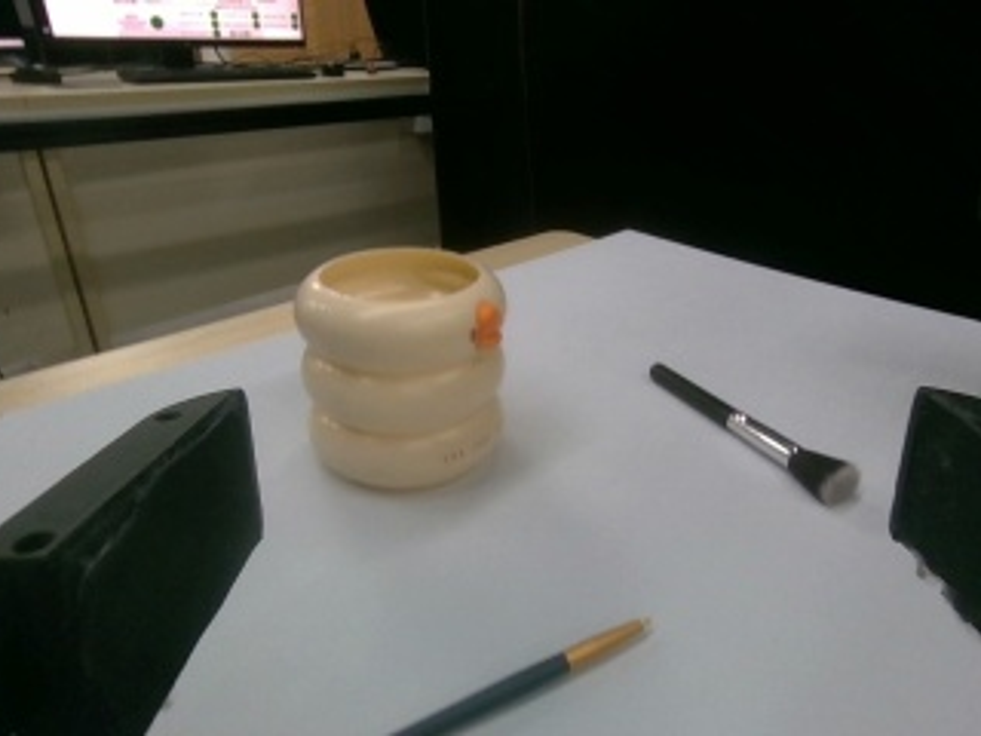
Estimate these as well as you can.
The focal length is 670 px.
> Measuring horizontal pixel position from the image's left edge, is the black makeup brush at x=752, y=430 farther from that edge than the cream ringed cup at x=400, y=366?
[A] yes
[B] no
A
> Suppose the robot is aiming for the black makeup brush at x=752, y=430 but is positioned above the cream ringed cup at x=400, y=366 by mistake. To fix this, should it move right or left?
[A] right
[B] left
A
